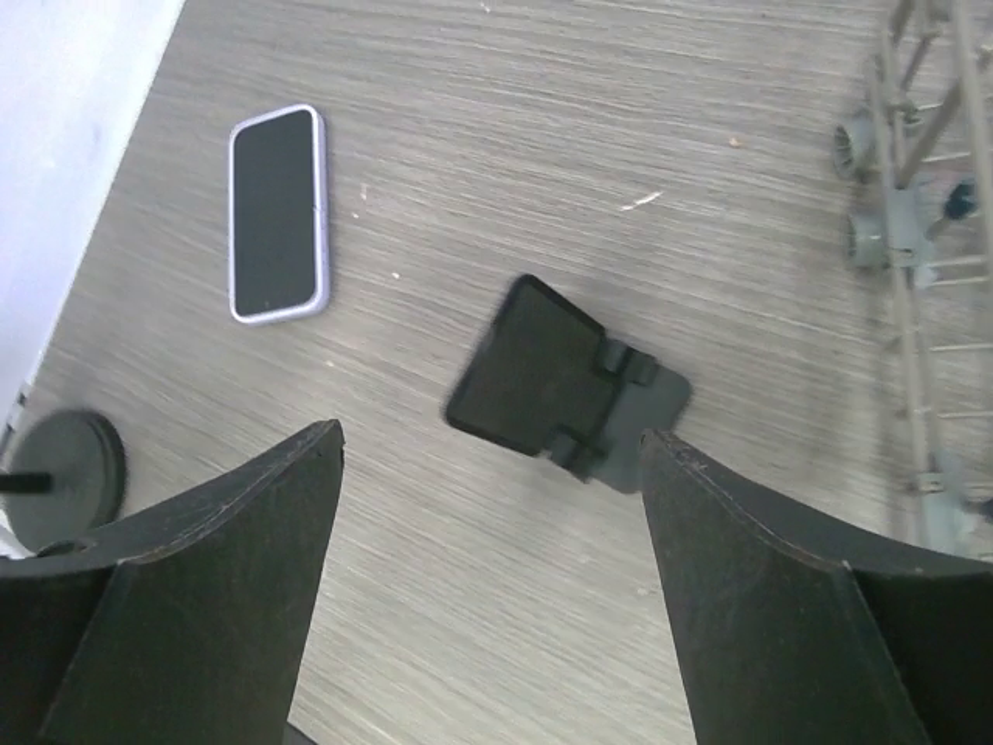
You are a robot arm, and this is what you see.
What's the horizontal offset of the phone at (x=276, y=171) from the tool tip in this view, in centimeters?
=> 15.5 to the left
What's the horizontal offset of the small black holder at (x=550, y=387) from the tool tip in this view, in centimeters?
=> 2.6 to the right
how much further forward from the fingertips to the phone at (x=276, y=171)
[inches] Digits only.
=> 11.7
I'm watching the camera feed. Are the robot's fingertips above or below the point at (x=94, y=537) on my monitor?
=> Above.
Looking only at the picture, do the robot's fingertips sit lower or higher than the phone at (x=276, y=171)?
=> Lower.
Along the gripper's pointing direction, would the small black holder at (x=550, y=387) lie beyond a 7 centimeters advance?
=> Yes.
